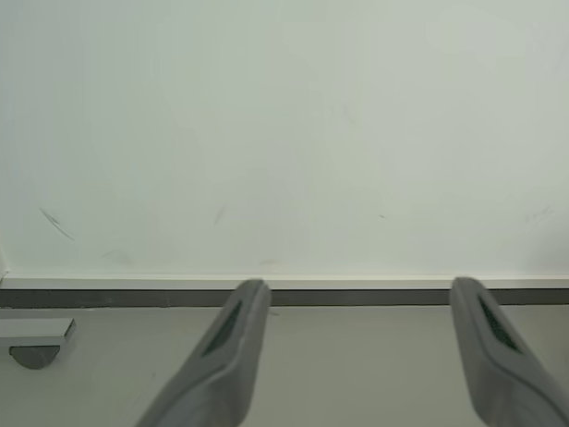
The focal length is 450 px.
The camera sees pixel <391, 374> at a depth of 71.0 centimeters.
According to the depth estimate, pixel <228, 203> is 78.0 centimeters from the camera.
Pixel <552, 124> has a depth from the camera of 69.8 centimeters.
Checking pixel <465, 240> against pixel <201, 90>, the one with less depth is pixel <201, 90>.
